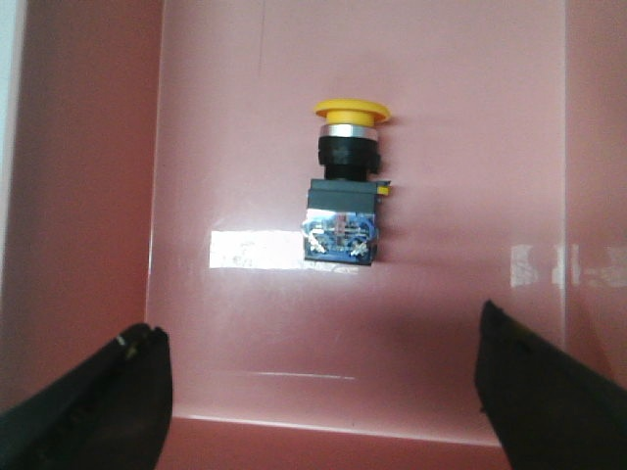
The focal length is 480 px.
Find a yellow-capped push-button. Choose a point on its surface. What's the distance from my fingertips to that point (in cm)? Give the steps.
Where the fingertips would meet: pixel (322, 355), depth ≈ 11.7 cm
Yellow-capped push-button: pixel (340, 110), depth ≈ 23.6 cm
Ahead = object depth − fingertip depth = 23.6 − 11.7 = 11.9 cm
Right of the fingertips ≈ 1.2 cm
Down from the fingertips ≈ -8.7 cm
Distance = √(ahead² + right² + down²) = √(11.9² + 1.2² + (-8.7)²) = 14.8 cm
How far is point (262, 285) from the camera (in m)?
0.27
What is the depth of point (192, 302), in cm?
27.0
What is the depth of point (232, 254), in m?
0.27
